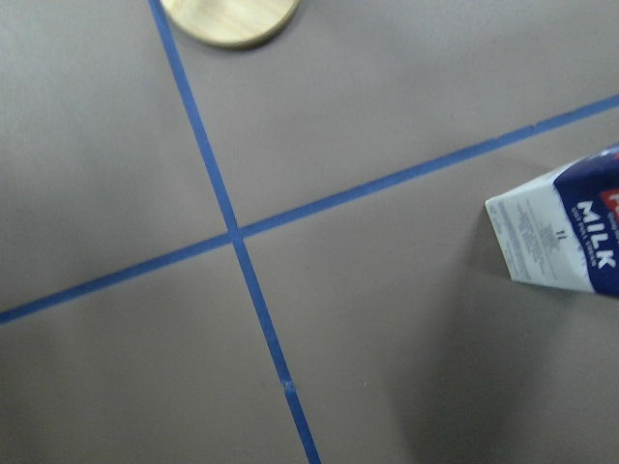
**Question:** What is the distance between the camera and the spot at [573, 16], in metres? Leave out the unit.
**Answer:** 0.377

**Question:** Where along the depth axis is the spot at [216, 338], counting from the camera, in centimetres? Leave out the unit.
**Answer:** 38.3

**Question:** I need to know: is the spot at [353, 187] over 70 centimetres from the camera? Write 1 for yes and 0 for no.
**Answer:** 0

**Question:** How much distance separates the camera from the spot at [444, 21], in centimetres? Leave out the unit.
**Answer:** 37.9

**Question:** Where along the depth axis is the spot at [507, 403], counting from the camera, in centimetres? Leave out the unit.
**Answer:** 37.7

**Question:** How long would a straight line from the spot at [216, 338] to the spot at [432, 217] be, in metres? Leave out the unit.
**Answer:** 0.210

